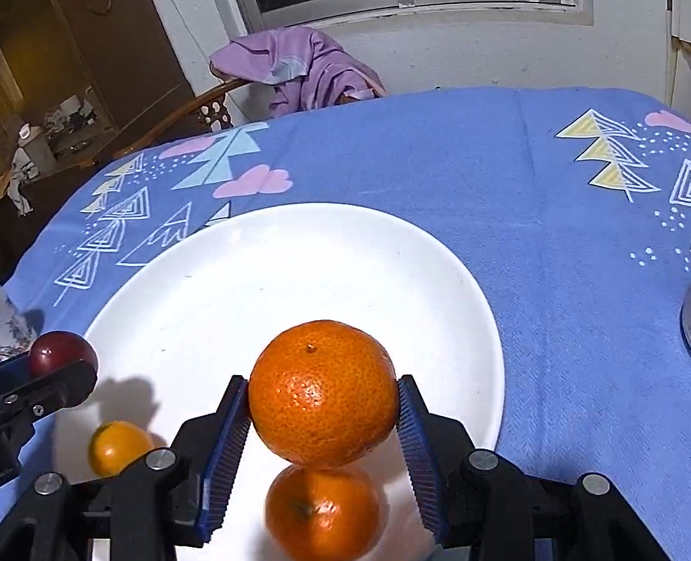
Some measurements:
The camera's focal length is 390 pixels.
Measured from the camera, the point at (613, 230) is twenty-three centimetres away.
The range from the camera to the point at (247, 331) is twenty-four centimetres.
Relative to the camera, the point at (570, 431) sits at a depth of sixteen centimetres.
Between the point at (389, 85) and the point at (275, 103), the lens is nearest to the point at (275, 103).
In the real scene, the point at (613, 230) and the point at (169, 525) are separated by thirty centimetres, point to point.
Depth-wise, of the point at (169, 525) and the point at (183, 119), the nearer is the point at (169, 525).
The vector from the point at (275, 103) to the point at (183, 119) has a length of twenty-nine centimetres.
